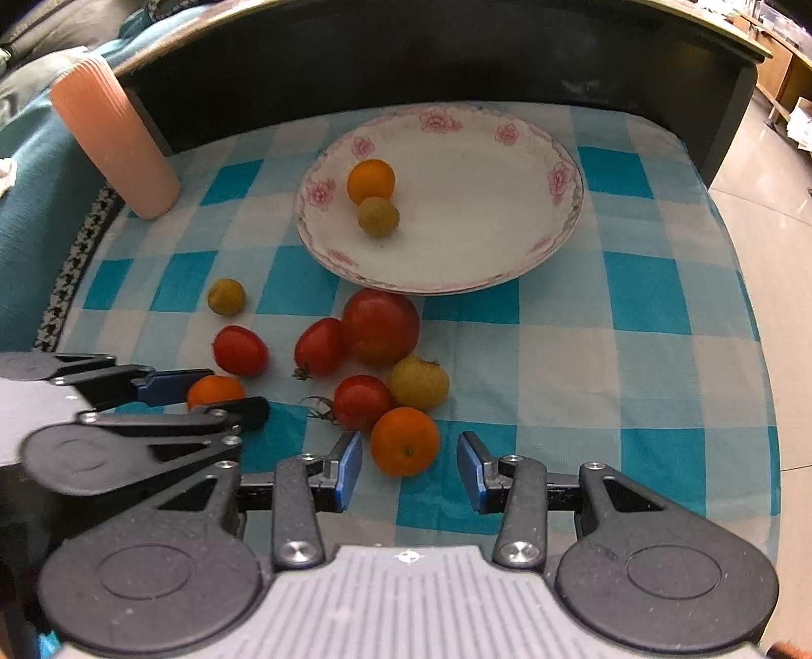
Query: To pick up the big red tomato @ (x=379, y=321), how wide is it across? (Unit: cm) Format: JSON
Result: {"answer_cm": 4.1}
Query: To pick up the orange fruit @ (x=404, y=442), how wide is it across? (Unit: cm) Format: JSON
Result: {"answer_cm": 3.2}
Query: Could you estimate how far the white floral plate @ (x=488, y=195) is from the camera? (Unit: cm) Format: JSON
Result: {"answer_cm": 23.7}
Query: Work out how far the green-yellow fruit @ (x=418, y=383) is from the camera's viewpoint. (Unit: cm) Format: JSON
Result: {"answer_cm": 18.1}
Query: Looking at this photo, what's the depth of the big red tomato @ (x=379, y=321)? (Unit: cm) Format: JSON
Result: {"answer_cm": 18.4}
